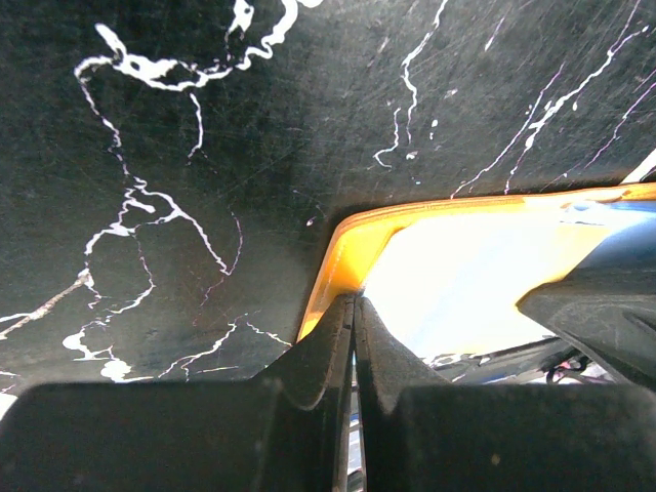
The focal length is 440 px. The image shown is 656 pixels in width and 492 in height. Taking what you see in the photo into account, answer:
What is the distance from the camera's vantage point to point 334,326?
0.359 feet

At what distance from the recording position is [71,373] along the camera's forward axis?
14.0 cm

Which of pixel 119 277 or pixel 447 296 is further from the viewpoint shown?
pixel 447 296

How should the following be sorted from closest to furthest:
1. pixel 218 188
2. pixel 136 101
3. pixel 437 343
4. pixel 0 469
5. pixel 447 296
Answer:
pixel 0 469, pixel 136 101, pixel 218 188, pixel 447 296, pixel 437 343

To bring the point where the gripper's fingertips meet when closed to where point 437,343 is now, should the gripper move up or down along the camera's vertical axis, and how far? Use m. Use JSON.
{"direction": "down", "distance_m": 0.025}

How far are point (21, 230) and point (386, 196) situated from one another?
76mm

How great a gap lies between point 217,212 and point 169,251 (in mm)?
16

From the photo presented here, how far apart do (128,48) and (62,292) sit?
65 millimetres

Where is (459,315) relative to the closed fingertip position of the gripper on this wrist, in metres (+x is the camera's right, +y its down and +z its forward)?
(0.045, 0.009, 0.026)

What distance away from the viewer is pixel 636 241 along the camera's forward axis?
15.7cm

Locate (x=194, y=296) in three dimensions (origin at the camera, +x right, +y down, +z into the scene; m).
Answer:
(-0.036, 0.014, 0.122)

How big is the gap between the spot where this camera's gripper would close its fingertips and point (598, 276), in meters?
0.095

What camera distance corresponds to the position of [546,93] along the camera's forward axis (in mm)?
94

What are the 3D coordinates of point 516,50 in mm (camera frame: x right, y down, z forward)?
(36, -37, 81)

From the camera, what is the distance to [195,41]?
0.211ft

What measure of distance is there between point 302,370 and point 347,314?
41 millimetres

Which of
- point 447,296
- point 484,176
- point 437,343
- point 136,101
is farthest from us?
point 437,343

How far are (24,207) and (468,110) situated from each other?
0.283 feet

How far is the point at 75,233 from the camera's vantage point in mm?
90

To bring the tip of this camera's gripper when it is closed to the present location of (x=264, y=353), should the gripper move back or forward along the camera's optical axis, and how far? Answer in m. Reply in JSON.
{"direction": "forward", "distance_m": 0.025}

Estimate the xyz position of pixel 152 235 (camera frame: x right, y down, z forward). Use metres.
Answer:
(-0.037, -0.002, 0.097)

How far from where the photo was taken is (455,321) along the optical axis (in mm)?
179

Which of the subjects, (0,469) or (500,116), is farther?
(500,116)

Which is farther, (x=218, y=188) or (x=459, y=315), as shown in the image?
(x=459, y=315)

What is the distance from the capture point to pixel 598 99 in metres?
0.101

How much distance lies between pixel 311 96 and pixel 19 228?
59 mm

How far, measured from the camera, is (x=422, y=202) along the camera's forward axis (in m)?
0.116
